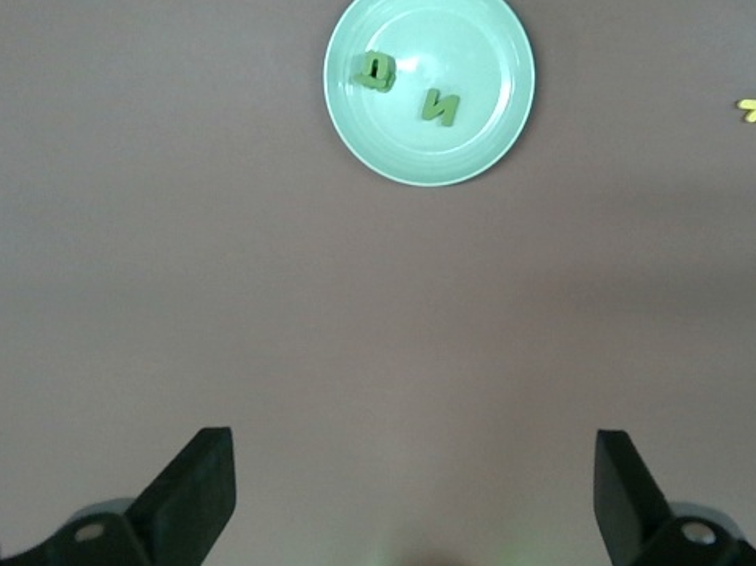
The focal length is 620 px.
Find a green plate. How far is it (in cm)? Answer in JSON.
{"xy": [470, 38], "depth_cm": 58.5}
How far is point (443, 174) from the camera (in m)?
0.597
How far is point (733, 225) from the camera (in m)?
0.609
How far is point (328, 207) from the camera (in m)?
0.631
